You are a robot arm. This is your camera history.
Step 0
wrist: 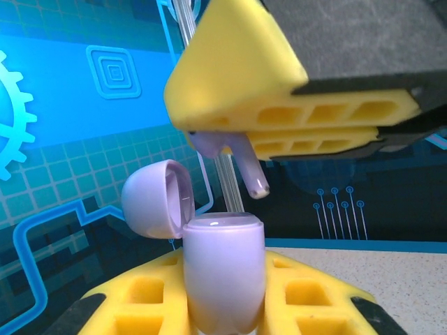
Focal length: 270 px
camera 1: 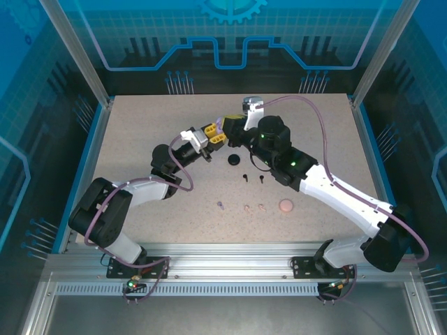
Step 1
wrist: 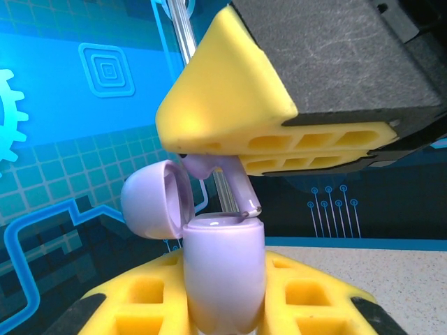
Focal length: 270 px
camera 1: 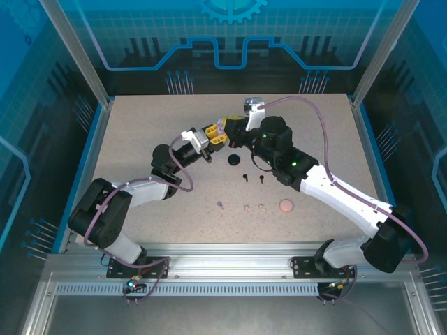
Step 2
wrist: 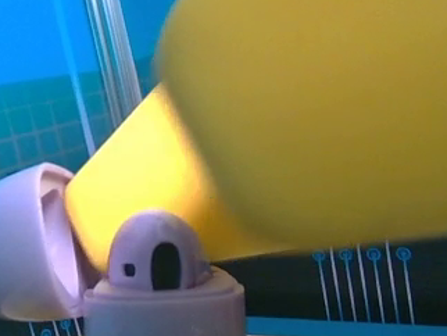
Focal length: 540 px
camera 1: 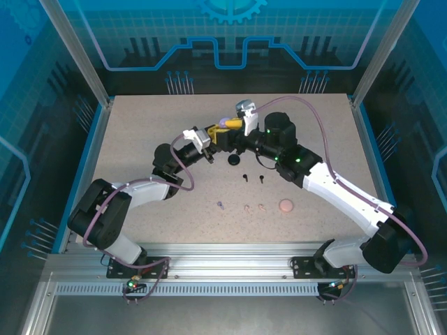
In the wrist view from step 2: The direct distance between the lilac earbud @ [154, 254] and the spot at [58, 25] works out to 74 cm.
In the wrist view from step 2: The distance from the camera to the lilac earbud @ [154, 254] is 6 cm.
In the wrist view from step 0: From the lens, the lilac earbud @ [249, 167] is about 8 cm away.
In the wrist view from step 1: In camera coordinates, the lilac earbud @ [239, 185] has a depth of 8 cm.
